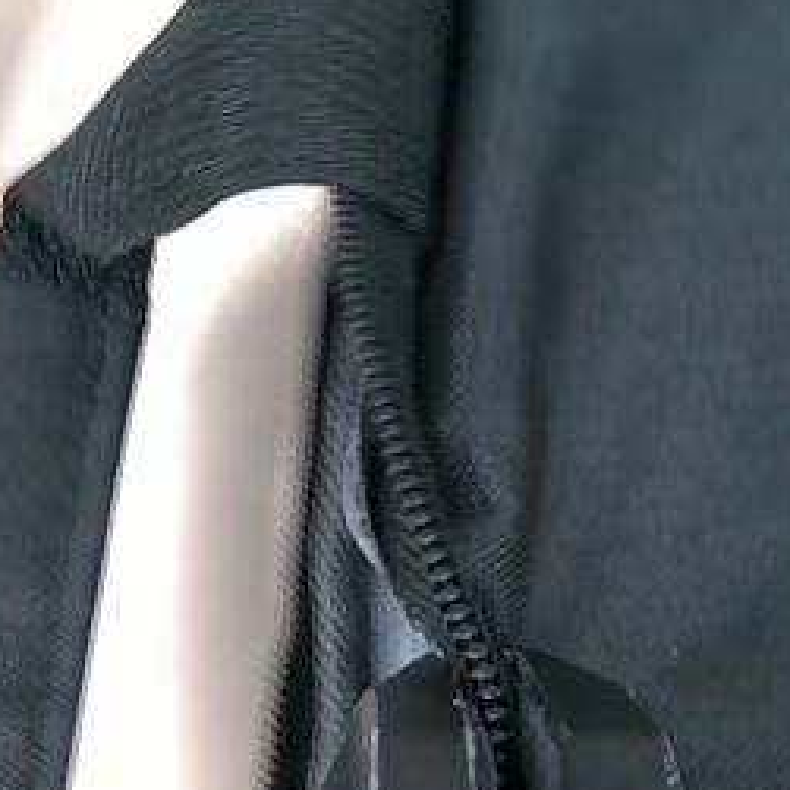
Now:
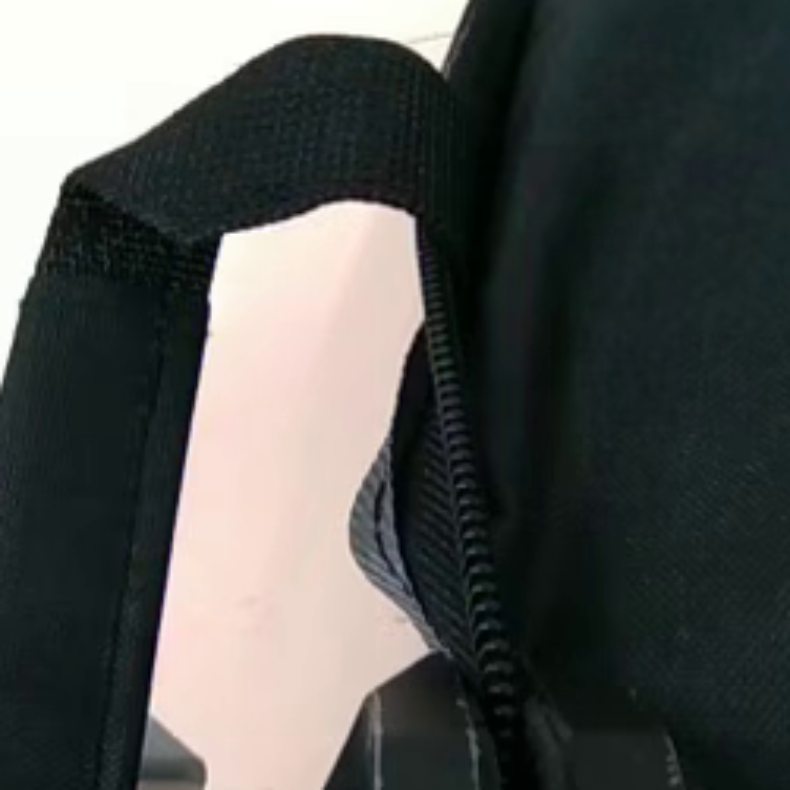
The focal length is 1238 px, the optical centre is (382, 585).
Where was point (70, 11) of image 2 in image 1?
out of view
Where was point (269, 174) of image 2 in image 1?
moved
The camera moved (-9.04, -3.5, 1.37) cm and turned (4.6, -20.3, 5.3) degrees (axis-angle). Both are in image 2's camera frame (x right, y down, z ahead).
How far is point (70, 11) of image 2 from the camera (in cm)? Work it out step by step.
Match in image 1: out of view, so can't triangulate
Depth by eye: about 38.9 cm
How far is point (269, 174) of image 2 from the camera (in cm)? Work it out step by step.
Match in image 1: it moved, so can't triangulate
Depth by eye: about 12.1 cm
